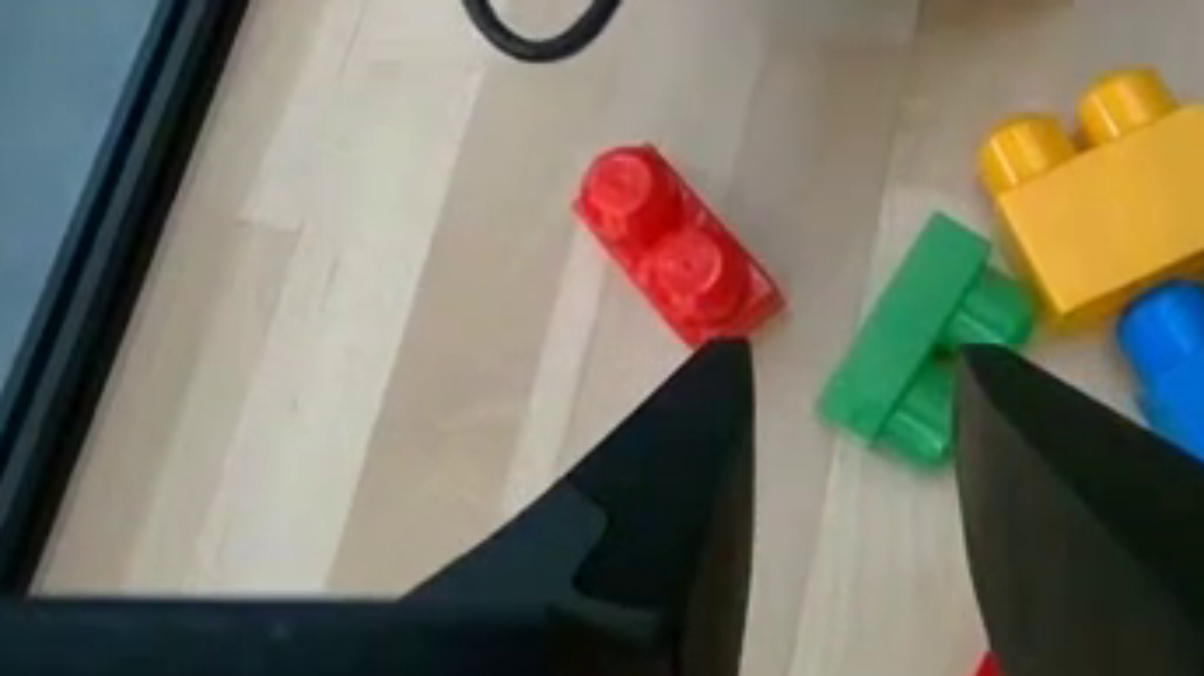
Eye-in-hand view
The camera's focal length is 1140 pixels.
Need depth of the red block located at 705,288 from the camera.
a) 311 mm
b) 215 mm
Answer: a) 311 mm
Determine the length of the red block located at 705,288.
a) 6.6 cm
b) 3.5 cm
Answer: a) 6.6 cm
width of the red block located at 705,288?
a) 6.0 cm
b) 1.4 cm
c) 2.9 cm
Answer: c) 2.9 cm
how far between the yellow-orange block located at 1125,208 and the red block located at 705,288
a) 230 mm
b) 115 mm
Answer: b) 115 mm
